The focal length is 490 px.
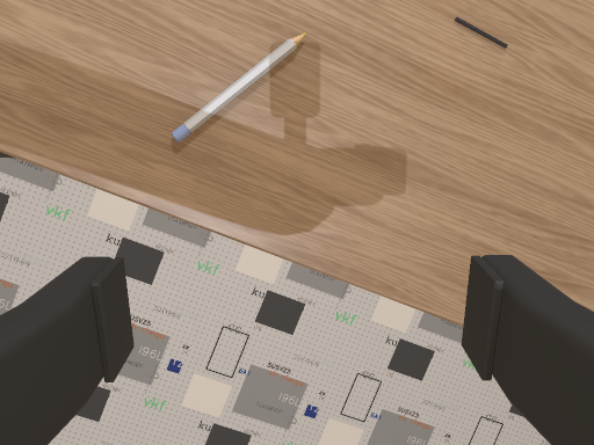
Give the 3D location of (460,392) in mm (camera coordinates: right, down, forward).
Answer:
(391, 408, 1184)

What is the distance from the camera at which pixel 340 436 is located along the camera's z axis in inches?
45.79

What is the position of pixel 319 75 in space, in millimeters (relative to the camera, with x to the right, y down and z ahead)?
(17, -110, 370)

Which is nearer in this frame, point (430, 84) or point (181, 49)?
point (181, 49)

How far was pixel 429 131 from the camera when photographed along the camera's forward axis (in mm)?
384

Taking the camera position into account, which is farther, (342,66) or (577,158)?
(577,158)

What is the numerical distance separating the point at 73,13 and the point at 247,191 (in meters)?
0.174

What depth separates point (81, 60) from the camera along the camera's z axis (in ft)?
1.148

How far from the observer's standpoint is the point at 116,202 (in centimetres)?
104.3

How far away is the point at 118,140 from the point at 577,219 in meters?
0.368

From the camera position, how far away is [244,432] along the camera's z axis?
1136 mm

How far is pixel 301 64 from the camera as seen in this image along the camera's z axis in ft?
1.204

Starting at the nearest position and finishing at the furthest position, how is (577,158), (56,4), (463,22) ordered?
(56,4)
(463,22)
(577,158)

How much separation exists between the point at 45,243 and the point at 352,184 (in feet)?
2.863

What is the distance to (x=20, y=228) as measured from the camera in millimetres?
1028

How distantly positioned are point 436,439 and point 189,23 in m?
1.149

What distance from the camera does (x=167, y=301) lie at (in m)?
1.080

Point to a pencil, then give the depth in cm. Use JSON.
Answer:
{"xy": [237, 88], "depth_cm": 35.6}
